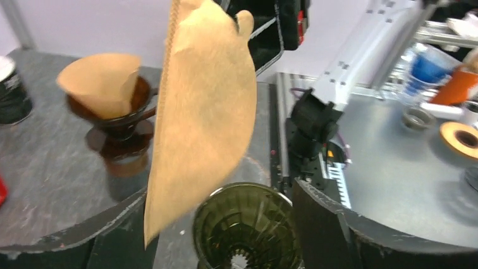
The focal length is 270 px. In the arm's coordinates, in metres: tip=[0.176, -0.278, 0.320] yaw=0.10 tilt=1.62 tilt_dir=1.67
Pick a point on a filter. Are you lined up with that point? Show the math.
Filter: at (206, 107)
Spot straight below the gripper: below the image
Offset right in the image ≈ -0.013 m
Offset up in the image ≈ 0.021 m
Image right, in the arm's axes = (cos(yaw), sin(yaw)) = (cos(0.10), sin(0.10)) = (0.995, 0.100)
Image up, in the arm's axes = (-sin(yaw), cos(yaw)) = (-0.100, 0.995)
Move = offset right × image right + offset up × image up = -0.013 × (0.995, 0.100) + 0.021 × (-0.100, 0.995) = (-0.015, 0.020) m
Target = tip + move = (0.176, -0.278) + (-0.015, 0.020) = (0.161, -0.258) m
Length of the move = √((-0.015)² + 0.020²) = 0.025 m
Lined up (within 0.02 m)? 0.025 ≥ 0.02, so no
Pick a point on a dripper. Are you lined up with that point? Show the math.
Dripper: at (246, 237)
Spot straight below the gripper: below the image
Offset right in the image ≈ 0.029 m
Offset up in the image ≈ 0.049 m
Image right, in the arm's axes = (cos(yaw), sin(yaw)) = (cos(0.10), sin(0.10)) = (0.995, 0.100)
Image up, in the arm's axes = (-sin(yaw), cos(yaw)) = (-0.100, 0.995)
Move = offset right × image right + offset up × image up = 0.029 × (0.995, 0.100) + 0.049 × (-0.100, 0.995) = (0.024, 0.052) m
Target = tip + move = (0.176, -0.278) + (0.024, 0.052) = (0.200, -0.226) m
Length of the move = √(0.024² + 0.052²) = 0.057 m
Lined up (within 0.02 m)? 0.057 ≥ 0.02, so no
